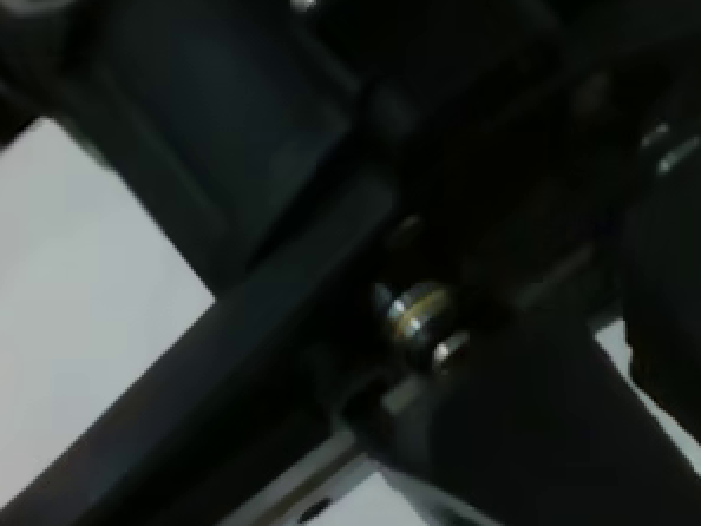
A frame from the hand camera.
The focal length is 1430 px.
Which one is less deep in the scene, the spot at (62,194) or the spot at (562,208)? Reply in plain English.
Measured from the camera, the closer of the spot at (62,194) and the spot at (562,208) is the spot at (562,208).
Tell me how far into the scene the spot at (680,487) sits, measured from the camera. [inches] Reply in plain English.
From the lens, the spot at (680,487) is about 5.1 inches away.
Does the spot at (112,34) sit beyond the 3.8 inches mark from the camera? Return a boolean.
true
